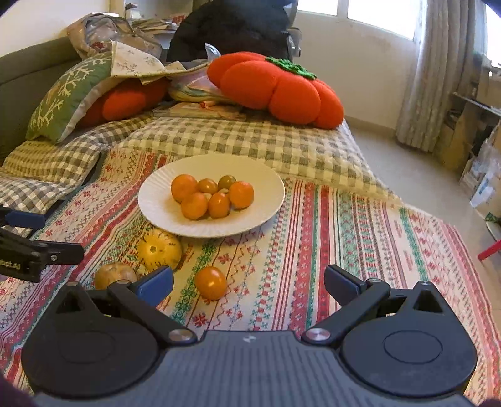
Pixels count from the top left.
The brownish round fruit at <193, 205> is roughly 38 mm across.
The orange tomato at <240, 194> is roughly 35 mm across.
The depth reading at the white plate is 311 mm.
